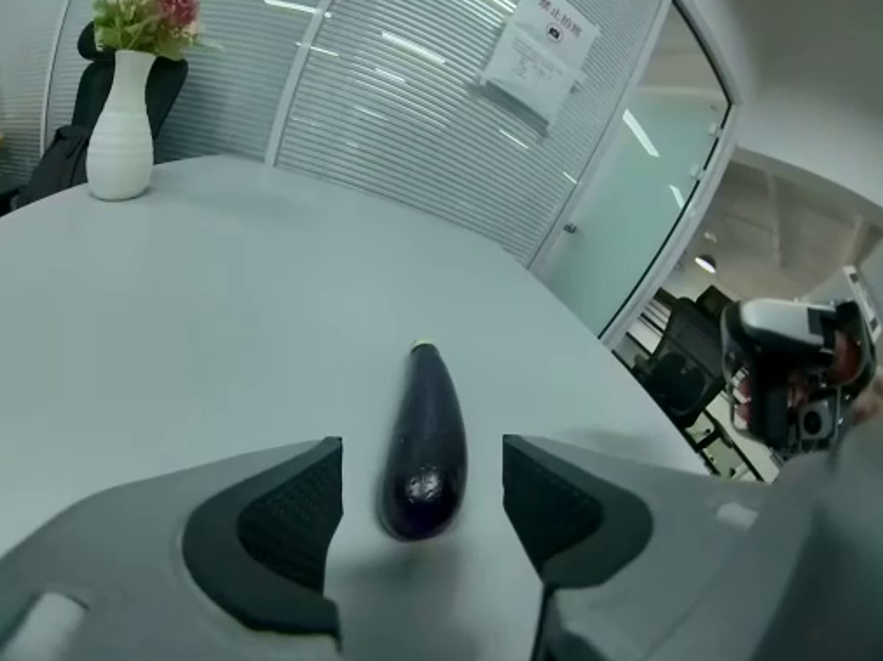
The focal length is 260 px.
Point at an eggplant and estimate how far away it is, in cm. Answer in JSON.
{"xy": [424, 477], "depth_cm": 10.9}
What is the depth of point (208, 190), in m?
0.367
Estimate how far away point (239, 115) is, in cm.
59.8
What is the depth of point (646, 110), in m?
1.027
